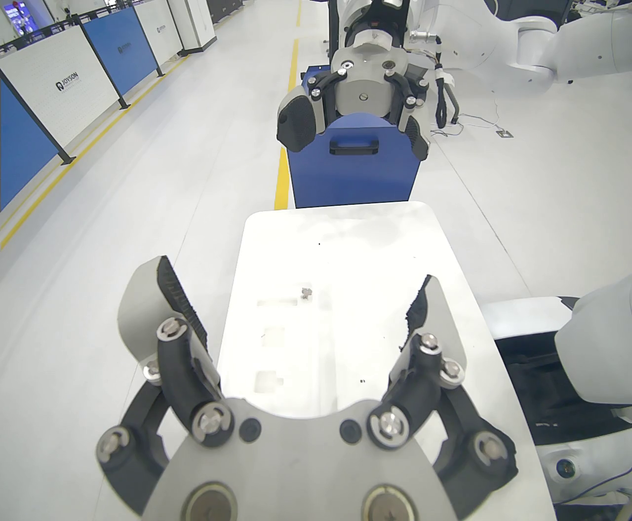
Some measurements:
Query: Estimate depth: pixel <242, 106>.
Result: About 281 centimeters.
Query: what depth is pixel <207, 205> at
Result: About 178 centimeters.
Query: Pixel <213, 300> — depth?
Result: About 132 centimeters.
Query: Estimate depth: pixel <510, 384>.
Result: About 43 centimeters.
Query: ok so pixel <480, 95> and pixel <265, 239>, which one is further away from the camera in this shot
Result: Pixel <480, 95>.
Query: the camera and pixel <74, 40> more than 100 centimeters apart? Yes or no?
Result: Yes.
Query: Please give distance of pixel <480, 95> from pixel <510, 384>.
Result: About 351 centimeters.
